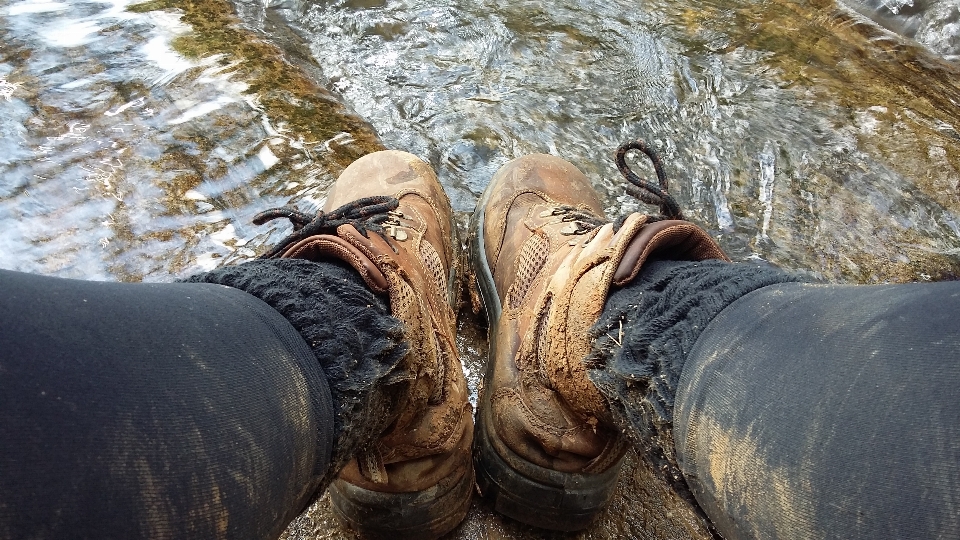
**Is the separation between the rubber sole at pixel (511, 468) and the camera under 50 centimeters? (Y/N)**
N

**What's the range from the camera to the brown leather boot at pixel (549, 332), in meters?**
about 0.642 meters

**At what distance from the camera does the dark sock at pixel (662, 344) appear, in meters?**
about 0.497 meters

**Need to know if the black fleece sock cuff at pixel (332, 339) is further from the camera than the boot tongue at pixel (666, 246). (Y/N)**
N

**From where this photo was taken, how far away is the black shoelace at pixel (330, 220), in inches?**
about 25.9 inches

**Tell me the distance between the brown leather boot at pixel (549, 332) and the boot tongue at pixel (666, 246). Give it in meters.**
about 0.112 meters

